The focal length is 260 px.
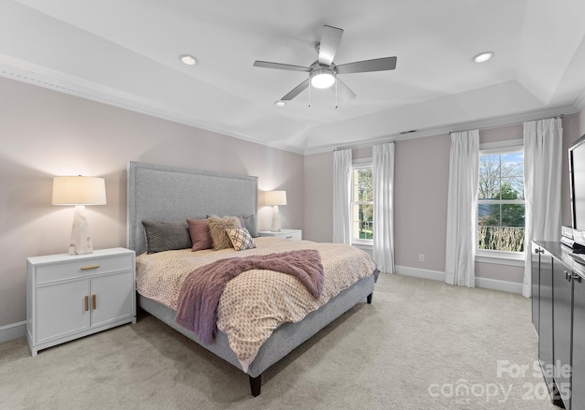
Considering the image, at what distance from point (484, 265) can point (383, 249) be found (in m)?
1.52

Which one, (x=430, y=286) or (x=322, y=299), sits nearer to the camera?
(x=322, y=299)

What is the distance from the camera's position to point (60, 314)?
7.64ft

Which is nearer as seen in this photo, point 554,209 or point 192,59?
point 192,59

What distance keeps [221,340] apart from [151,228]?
1846 mm

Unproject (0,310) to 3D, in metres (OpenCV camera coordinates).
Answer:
(-2.67, 0.96, 2.43)

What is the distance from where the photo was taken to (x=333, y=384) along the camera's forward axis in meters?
1.84

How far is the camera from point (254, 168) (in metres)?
4.93

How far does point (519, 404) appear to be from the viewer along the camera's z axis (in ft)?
5.40

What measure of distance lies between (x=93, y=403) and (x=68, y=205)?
2.03 metres

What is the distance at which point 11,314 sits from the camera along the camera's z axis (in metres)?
2.49

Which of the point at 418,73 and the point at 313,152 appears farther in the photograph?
the point at 313,152

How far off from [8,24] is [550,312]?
4.62 meters

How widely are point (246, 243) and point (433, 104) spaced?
3.40 metres

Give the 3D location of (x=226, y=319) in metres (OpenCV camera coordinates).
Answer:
(-0.43, 0.75, 1.72)

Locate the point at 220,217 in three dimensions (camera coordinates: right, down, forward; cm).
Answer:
(-104, 18, 382)

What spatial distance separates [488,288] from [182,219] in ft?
15.0

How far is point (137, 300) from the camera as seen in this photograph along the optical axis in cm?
289

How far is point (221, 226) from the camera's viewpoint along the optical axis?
3349 mm

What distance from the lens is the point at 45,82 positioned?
2.66 meters

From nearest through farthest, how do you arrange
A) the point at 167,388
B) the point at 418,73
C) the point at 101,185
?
the point at 167,388
the point at 101,185
the point at 418,73

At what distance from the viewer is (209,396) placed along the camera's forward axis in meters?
1.72

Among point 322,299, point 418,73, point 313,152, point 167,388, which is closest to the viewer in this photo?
point 167,388
